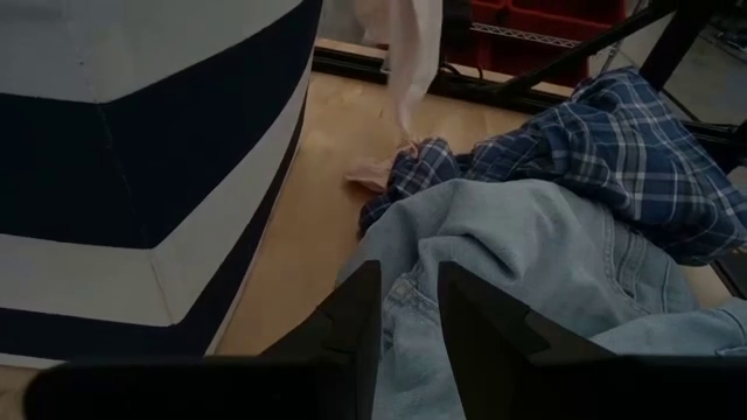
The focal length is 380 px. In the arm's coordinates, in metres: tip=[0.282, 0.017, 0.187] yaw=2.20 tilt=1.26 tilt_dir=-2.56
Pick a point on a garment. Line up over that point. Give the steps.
Garment: pixel (605, 145)
Where the gripper would land: below the picture
Error right in the picture: about 0.196 m
Error up in the picture: about 0.218 m
Picture right, in the arm's axes = (cos(yaw), sin(yaw)) = (cos(2.20), sin(2.20)) = (-0.589, 0.808)
Picture up, in the arm's axes = (-sin(yaw), cos(yaw)) = (-0.808, -0.589)
Move = error right * picture right + error up * picture up = 0.196 * (-0.589, 0.808) + 0.218 * (-0.808, -0.589) = (-0.292, 0.030) m
New position = tip + move = (0.282, 0.017) + (-0.292, 0.030) = (-0.010, 0.047) m
Length of the move = sqrt((-0.292)^2 + 0.030^2) = 0.294 m
Lined up to begin with (within 0.02 m)? 0.294 >= 0.02, so no
